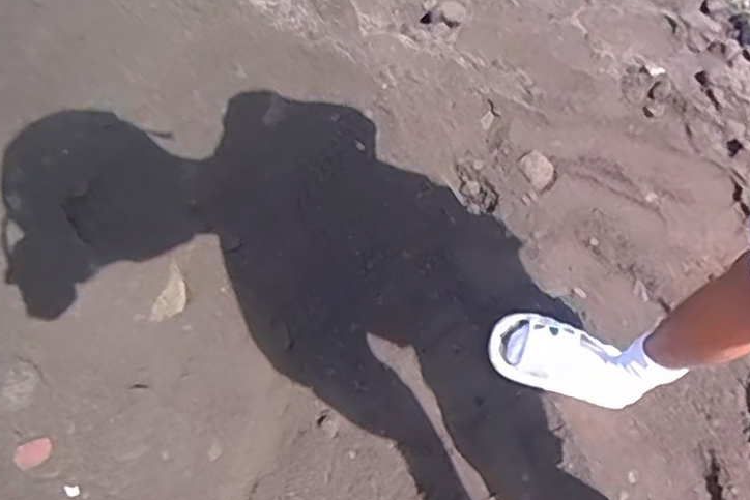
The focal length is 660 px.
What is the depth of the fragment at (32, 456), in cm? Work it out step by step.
Edge pixels: (13, 461), (52, 445)
Real span ≈ 4.3 cm
Span in the image = sqrt((52 - 13)^2 + (461 - 445)^2) = 42 px
Distance = focal length * real span / span in the image = 660 * 4.3 / 42 = 67.6 cm
